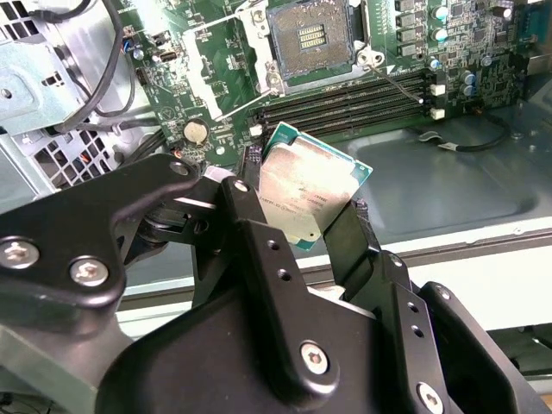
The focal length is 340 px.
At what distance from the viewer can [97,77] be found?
0.290 metres

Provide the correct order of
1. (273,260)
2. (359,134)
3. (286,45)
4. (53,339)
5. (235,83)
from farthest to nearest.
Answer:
1. (359,134)
2. (235,83)
3. (286,45)
4. (273,260)
5. (53,339)

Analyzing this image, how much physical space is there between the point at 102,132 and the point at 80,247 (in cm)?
29.0

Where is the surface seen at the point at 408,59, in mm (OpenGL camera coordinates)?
(104, 113, -265)

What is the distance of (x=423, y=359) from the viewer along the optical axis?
0.077 m

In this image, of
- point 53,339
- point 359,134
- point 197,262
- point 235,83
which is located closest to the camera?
point 53,339

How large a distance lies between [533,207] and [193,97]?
25.3cm

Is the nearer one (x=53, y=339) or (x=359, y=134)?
(x=53, y=339)

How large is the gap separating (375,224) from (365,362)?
147mm

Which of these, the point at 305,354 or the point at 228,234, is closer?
the point at 305,354

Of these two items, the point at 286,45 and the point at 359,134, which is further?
the point at 359,134

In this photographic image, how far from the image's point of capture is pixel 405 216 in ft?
0.702

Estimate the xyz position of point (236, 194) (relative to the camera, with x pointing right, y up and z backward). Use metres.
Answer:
(-0.012, 0.003, -0.109)

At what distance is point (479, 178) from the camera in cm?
22.7

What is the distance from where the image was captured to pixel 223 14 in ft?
0.821

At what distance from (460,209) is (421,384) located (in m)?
0.164

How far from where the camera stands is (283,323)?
6.7 centimetres

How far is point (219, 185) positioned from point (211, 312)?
0.056 metres

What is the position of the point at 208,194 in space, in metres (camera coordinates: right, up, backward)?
(-0.022, 0.003, -0.114)

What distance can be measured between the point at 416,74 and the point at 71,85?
0.248m

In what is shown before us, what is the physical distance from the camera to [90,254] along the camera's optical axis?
0.220 feet

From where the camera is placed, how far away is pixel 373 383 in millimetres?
71

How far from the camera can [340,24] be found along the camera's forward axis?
0.250 metres
